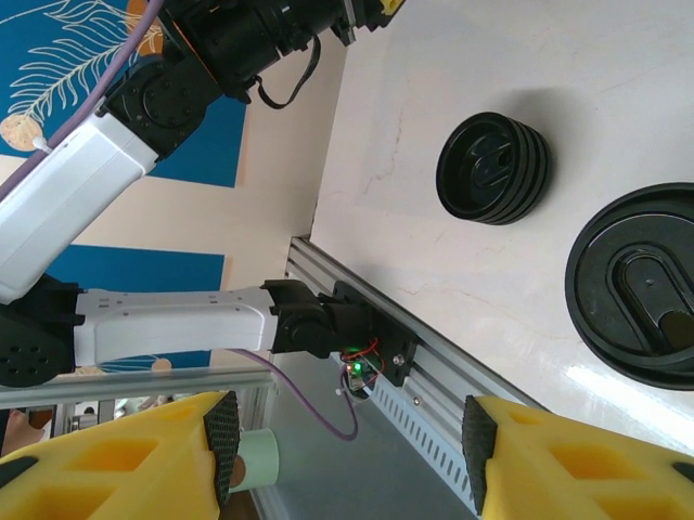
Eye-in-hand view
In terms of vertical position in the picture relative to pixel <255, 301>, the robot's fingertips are further down.
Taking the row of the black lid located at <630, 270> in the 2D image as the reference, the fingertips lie below it.
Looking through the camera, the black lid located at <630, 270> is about 7.3 in away.
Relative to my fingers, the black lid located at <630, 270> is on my right.
